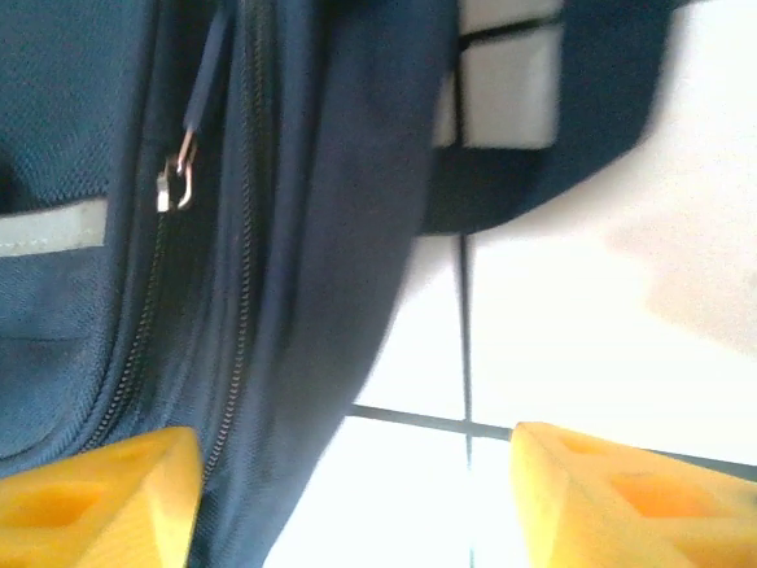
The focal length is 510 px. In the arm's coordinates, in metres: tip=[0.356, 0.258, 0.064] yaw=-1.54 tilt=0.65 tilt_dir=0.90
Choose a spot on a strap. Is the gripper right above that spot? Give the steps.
Strap: at (602, 75)
Going straight down, the gripper lands at: (449, 378)
Gap right in the picture ≈ 0.036 m
Gap up in the picture ≈ 0.073 m
Picture right, in the arm's axes = (cos(yaw), sin(yaw)) = (cos(-1.54), sin(-1.54)) = (0.031, -1.000)
Picture up, in the arm's axes = (-sin(yaw), cos(yaw)) = (1.000, 0.031)
Move = gap right × picture right + gap up × picture up = 0.036 × (0.031, -1.000) + 0.073 × (1.000, 0.031) = (0.074, -0.034) m
Goal = tip + move = (0.356, 0.258) + (0.074, -0.034) = (0.430, 0.224) m
Distance to move = √(0.074² + (-0.034)²) = 0.081 m
Lined up (within 0.02 m)? 0.081 ≥ 0.02, so no
